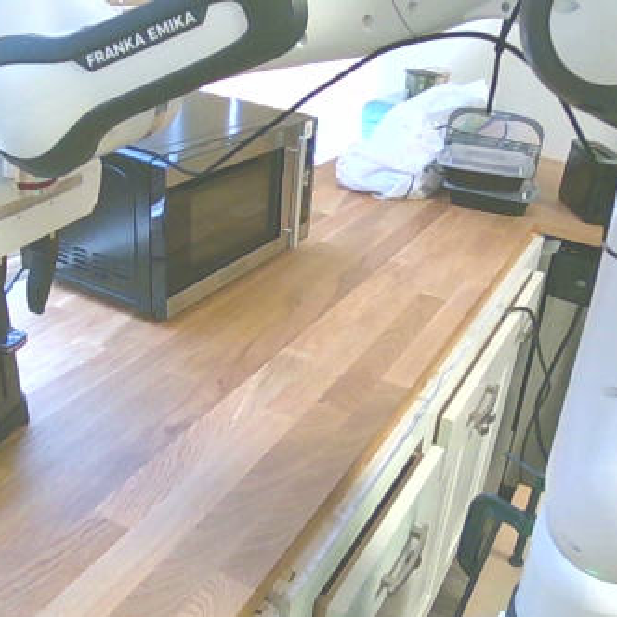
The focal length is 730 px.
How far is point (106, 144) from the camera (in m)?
0.55
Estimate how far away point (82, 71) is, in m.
0.49
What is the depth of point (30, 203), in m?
0.68
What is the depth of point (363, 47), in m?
0.50
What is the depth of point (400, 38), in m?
0.50
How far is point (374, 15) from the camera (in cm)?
47.8
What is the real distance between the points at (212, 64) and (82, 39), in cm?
9.0
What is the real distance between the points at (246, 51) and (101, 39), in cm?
9.7
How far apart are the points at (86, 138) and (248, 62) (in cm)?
12.9
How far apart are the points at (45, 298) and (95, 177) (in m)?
0.14
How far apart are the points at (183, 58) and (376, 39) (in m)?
0.13
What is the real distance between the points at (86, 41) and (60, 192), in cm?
26.8
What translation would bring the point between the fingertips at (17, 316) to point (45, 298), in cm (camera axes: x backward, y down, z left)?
-1.7, -1.9, -2.2
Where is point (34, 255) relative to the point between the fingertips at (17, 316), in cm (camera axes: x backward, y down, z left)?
0.5, -6.3, -1.9
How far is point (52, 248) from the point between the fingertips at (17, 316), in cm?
8.1
